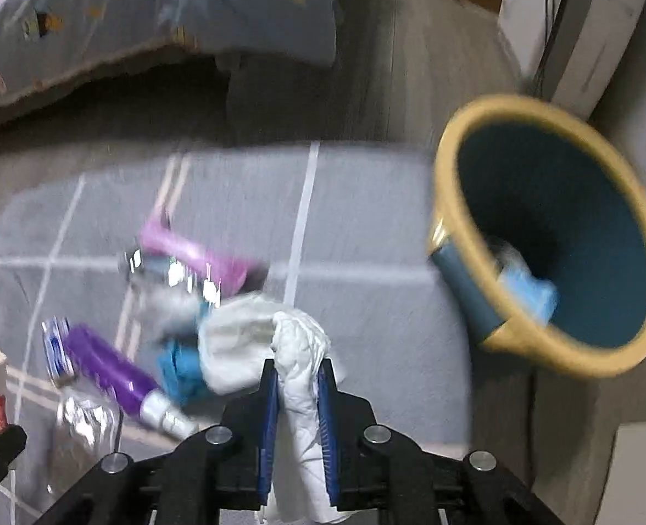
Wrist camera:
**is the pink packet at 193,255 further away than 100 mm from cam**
yes

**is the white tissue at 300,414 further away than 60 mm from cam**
yes

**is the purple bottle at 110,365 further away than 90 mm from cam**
yes

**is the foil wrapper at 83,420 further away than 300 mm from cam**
no

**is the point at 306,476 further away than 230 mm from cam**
no

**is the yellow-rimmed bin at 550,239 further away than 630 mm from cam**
no

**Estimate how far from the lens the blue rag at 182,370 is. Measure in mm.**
about 178 mm

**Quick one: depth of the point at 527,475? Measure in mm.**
about 341 mm

